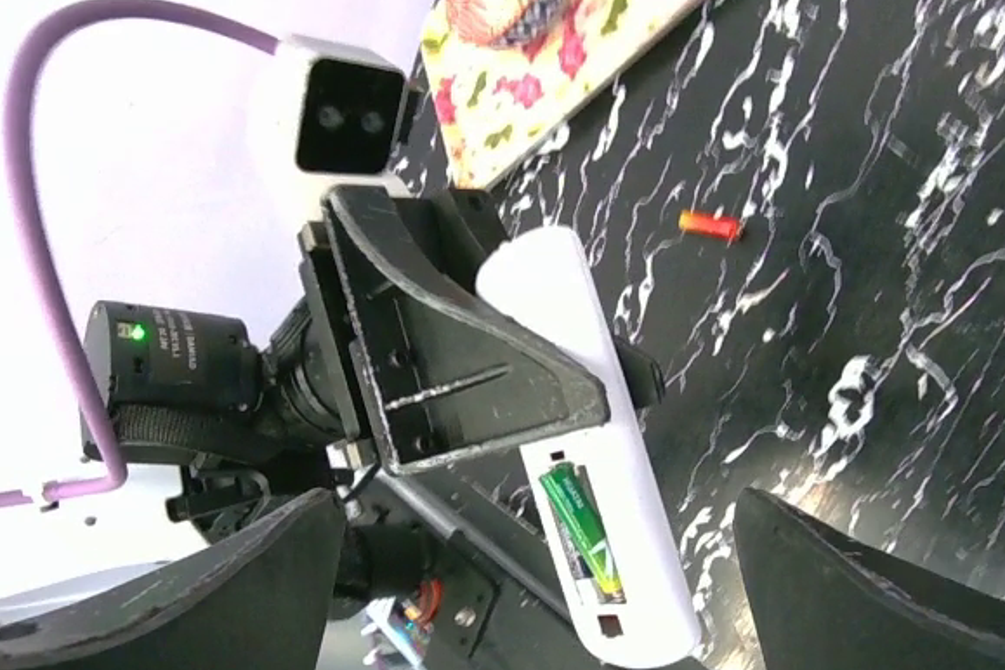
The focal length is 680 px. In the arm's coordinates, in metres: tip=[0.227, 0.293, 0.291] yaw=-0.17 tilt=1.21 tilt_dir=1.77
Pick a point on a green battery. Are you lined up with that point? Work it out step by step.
Green battery: at (578, 516)
Spot straight below the gripper: (910, 529)
Offset right in the picture: about -0.034 m
Offset up in the picture: about 0.001 m
Picture right, in the arm's axes = (cos(yaw), sin(yaw)) = (cos(-0.17), sin(-0.17)) = (0.986, -0.169)
Picture up, in the arm's axes = (-sin(yaw), cos(yaw)) = (0.169, 0.986)
Move = offset right * picture right + offset up * picture up = -0.034 * (0.986, -0.169) + 0.001 * (0.169, 0.986) = (-0.033, 0.007) m
Target = tip + move = (0.227, 0.293) + (-0.033, 0.007) = (0.194, 0.300) m
Distance to move = sqrt((-0.033)^2 + 0.007^2) = 0.034 m
Lined up (within 0.02 m)? 0.034 >= 0.02, so no
